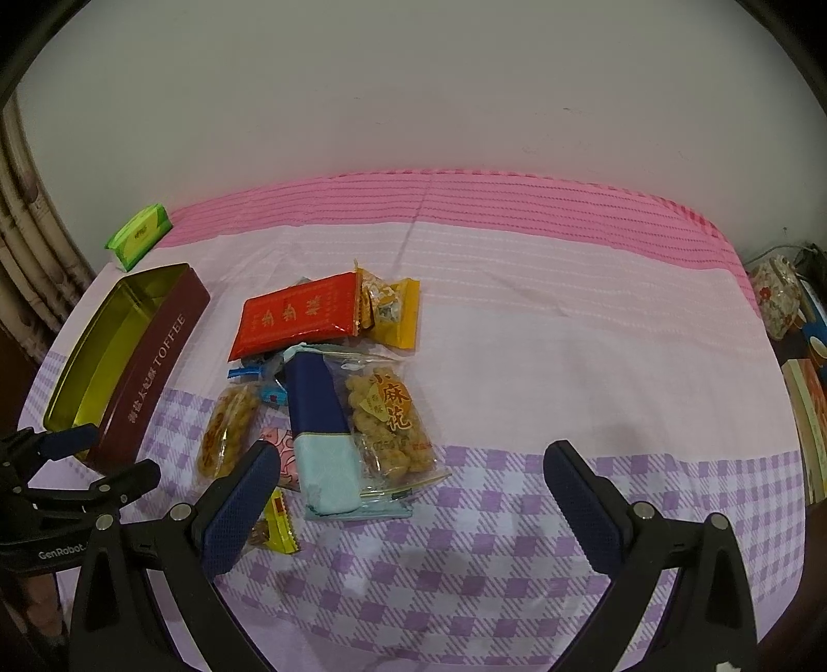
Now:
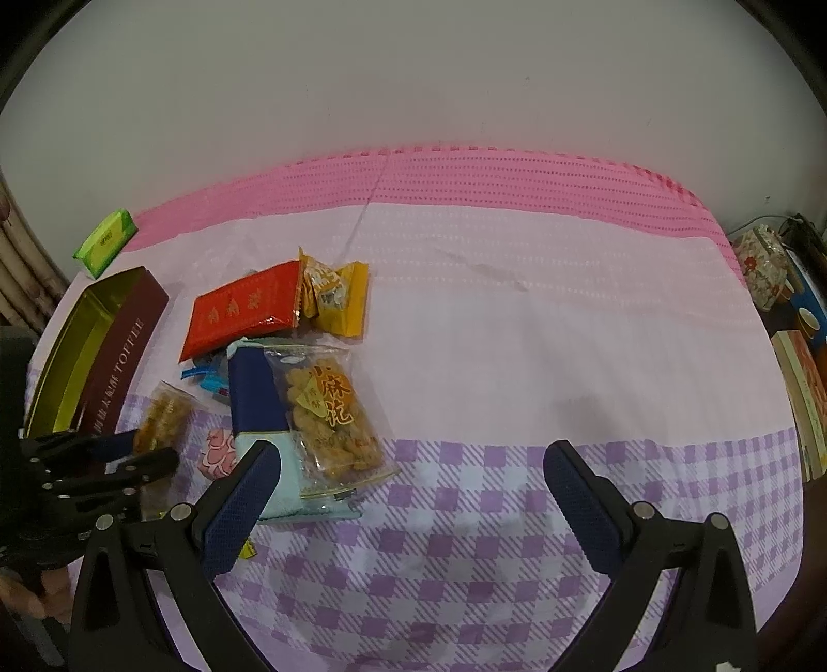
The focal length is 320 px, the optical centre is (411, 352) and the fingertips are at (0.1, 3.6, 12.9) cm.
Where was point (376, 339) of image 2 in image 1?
[427, 352]
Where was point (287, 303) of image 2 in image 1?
[347, 313]
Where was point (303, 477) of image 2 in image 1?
[362, 477]
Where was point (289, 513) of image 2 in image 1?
[348, 510]
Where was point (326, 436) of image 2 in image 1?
[387, 439]
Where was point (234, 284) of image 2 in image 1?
[290, 289]
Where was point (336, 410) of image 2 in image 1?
[397, 415]
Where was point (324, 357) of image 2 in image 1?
[381, 367]
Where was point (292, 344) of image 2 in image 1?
[348, 352]
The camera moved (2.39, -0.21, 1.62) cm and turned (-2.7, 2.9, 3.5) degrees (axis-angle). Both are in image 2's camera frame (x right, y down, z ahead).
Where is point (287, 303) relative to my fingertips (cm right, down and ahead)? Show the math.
In image 1: (347, 313)
Lens distortion: too large to triangulate
Estimated depth ≈ 19.3 cm
Right of the camera ≈ -7.9 cm
Down from the camera ≈ -3.1 cm
From the fingertips = (right, down, depth) - fingertips = (-7.9, -3.1, 19.3) - (0.1, 3.6, 12.9) = (-8.0, -6.7, 6.4) cm
Between the fingers? no
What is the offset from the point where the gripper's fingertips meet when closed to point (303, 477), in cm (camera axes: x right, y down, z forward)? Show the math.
In image 1: (362, 477)
Lens distortion: too large to triangulate
Estimated depth ≈ 14.6 cm
Right of the camera ≈ -5.4 cm
Down from the camera ≈ 6.3 cm
From the fingertips = (right, down, depth) - fingertips = (-5.4, 6.3, 14.6) - (0.1, 3.6, 12.9) = (-5.5, 2.7, 1.7) cm
Between the fingers? no
